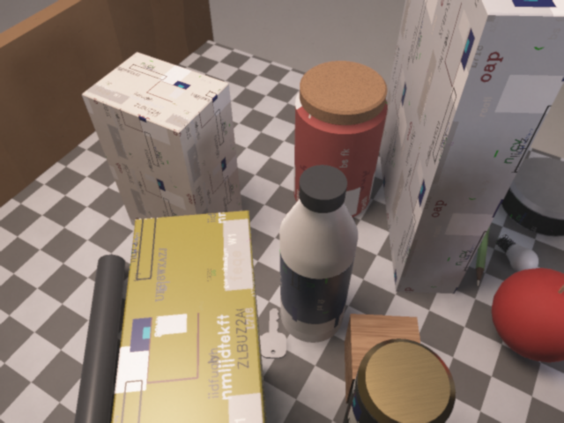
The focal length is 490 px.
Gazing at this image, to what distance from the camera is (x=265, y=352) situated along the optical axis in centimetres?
41.4

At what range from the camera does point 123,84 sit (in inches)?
15.28

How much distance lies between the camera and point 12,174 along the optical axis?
519mm

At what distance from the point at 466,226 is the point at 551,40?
15.7 cm

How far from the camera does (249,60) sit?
695mm

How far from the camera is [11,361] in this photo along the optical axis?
413 mm

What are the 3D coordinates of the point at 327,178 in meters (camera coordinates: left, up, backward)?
(-0.029, 0.021, -0.311)

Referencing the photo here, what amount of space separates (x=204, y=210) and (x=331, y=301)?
0.140 m

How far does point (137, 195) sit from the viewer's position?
453 mm

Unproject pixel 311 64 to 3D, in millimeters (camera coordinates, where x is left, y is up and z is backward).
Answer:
(-109, 544, -1828)

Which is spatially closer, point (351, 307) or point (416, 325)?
point (416, 325)

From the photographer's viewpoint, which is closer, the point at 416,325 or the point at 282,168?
the point at 416,325

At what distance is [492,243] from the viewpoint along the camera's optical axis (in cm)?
48.9

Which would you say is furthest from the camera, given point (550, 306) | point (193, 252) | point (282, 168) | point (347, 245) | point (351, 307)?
point (282, 168)

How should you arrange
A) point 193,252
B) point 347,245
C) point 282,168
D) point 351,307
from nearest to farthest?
point 193,252, point 347,245, point 351,307, point 282,168

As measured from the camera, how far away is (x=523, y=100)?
0.285m

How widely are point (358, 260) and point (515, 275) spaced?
13.8 cm

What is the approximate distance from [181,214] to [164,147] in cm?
8.0

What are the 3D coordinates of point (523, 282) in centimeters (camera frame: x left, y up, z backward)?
(-19.0, -5.6, -38.8)

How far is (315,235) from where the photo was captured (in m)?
0.322

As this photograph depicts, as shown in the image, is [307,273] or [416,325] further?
[416,325]

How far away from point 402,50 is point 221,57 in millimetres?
319

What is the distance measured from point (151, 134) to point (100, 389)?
19.7 cm
